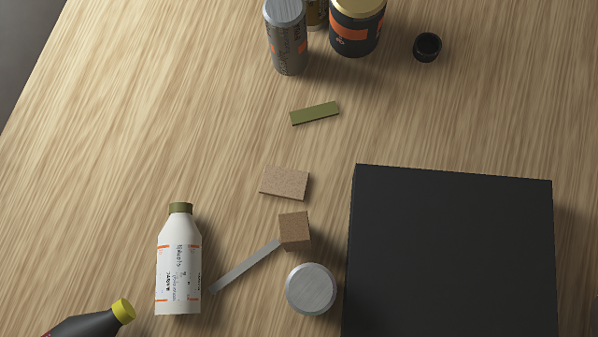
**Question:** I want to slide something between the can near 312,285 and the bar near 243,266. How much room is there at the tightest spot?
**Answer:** Around 0.047 m.

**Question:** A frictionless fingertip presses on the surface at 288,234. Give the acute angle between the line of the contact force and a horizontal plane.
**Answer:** Around 90°.

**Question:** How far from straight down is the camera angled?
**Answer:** Around 16°.

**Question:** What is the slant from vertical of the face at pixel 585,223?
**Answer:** Around 90°.

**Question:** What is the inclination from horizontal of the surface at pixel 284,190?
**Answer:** Around 1°.

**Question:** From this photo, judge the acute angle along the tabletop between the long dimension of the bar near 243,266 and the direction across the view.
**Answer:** Around 36°.

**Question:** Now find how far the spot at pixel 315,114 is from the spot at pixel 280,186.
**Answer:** Around 0.115 m.

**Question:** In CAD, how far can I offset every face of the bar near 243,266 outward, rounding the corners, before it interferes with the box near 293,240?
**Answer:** Around 0.006 m.

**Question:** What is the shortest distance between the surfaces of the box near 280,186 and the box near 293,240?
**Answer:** Around 0.030 m.

